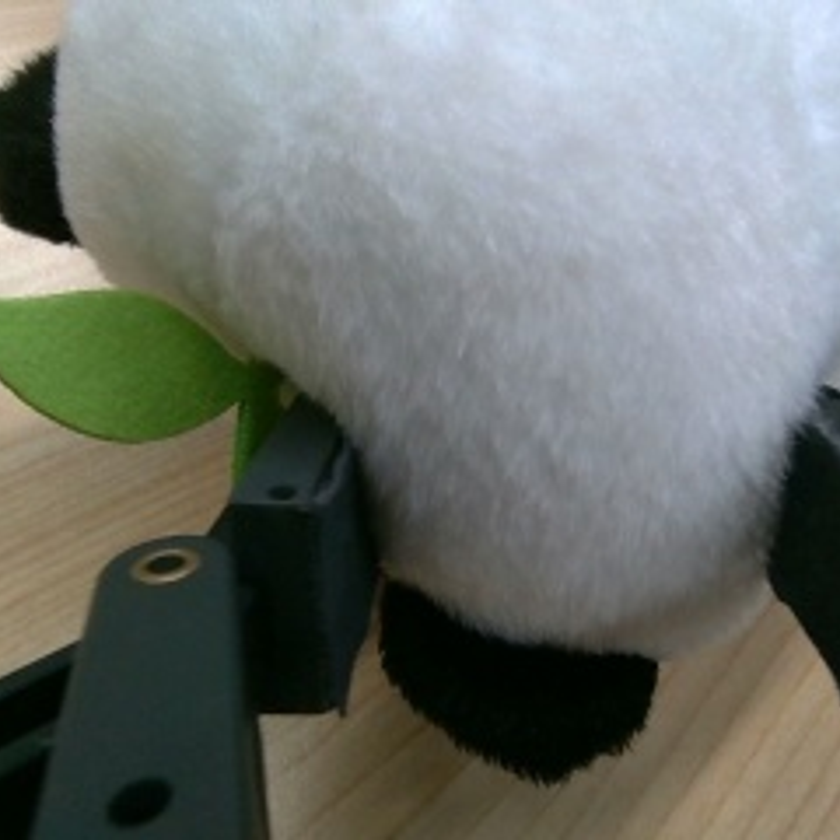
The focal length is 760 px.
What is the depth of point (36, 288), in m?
0.175
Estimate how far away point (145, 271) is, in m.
0.095
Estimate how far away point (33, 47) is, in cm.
23.8
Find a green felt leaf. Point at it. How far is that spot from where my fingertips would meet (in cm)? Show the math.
Where the fingertips would meet: pixel (557, 434), depth ≈ 11.2 cm
Green felt leaf: pixel (96, 358), depth ≈ 10.0 cm
Ahead = object depth - fingertip depth = 10.0 - 11.2 = -1.2 cm
Right of the fingertips ≈ -6.2 cm
Down from the fingertips ≈ -1.0 cm
Total distance = √(ahead² + right² + down²) = √((-1.2)² + (-6.2)² + (-1.0)²) = 6.4 cm
